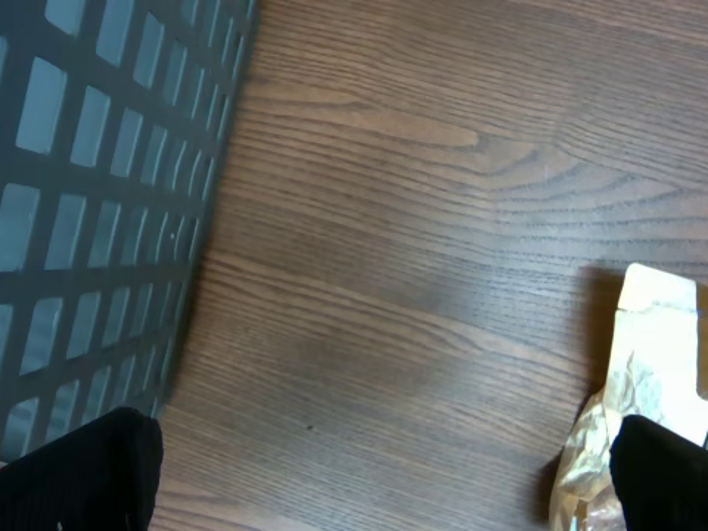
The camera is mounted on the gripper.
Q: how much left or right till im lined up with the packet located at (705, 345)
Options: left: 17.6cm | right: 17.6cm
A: right: 17.6cm
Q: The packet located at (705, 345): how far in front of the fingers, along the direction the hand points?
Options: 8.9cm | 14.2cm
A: 14.2cm
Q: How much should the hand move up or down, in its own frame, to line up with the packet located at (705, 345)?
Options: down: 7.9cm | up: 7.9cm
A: down: 7.9cm
